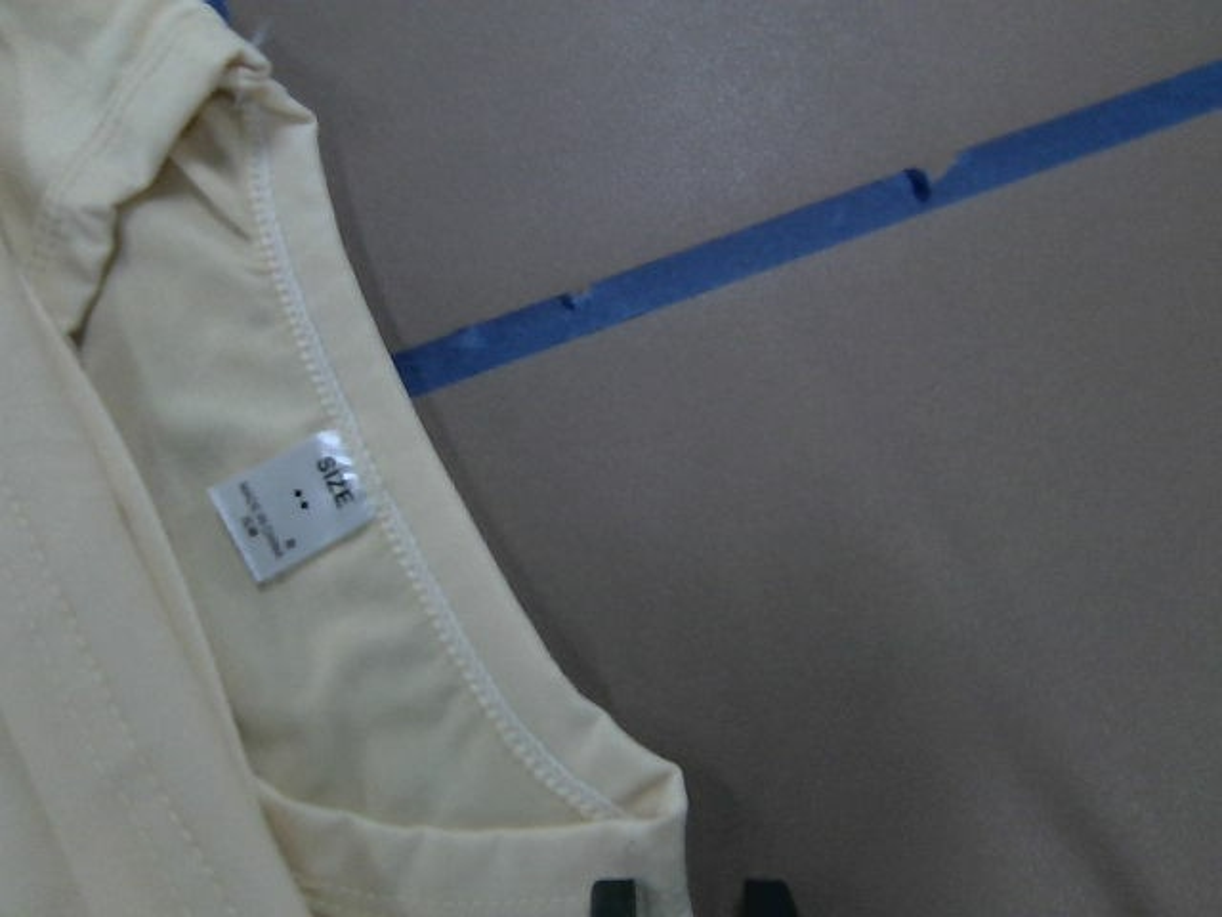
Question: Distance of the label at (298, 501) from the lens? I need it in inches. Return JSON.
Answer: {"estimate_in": 6.7}

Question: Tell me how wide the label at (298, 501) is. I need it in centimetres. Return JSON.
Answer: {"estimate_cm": 2.7}

